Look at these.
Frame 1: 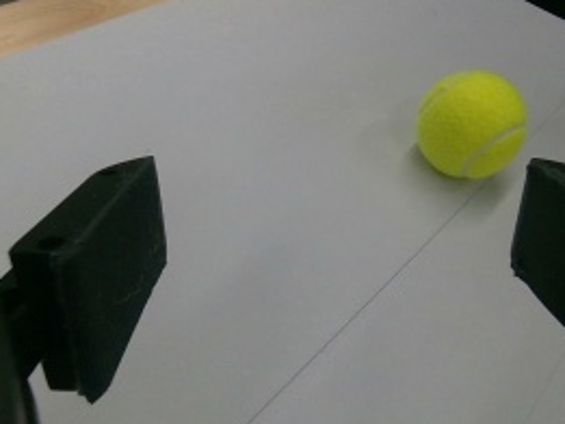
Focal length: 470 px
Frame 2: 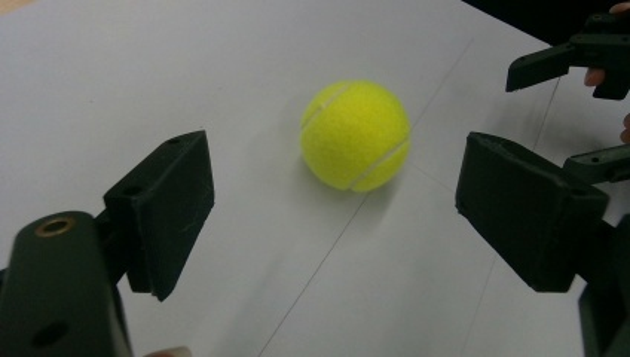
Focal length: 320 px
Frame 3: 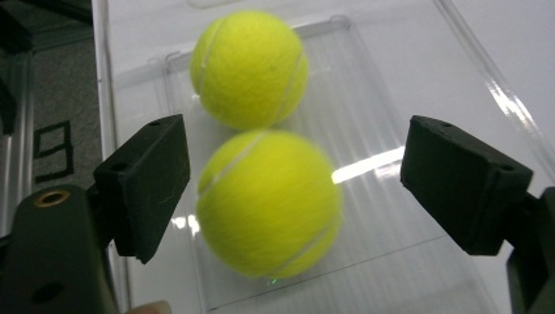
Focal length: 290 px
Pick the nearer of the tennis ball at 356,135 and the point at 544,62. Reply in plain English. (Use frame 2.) From the camera's viewpoint, the closer of the tennis ball at 356,135 and the point at 544,62 is the tennis ball at 356,135.
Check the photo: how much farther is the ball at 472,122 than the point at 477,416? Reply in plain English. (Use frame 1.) How much farther the ball at 472,122 is than the point at 477,416 from the camera: 2.1 in.
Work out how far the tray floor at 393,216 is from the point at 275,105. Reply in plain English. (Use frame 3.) A straight line from the tray floor at 393,216 to the point at 275,105 would be 3.8 in long.
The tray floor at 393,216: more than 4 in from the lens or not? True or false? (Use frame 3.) True.
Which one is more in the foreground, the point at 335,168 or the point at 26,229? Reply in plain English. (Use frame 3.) Between the point at 335,168 and the point at 26,229, the one closer to the camera is the point at 26,229.
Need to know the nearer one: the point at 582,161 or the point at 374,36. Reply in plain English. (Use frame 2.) Of the point at 582,161 and the point at 374,36, the shallower in depth is the point at 582,161.
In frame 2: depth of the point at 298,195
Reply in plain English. From the lens, the point at 298,195 is about 8.2 in away.
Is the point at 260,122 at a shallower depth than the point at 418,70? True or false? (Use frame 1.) True.
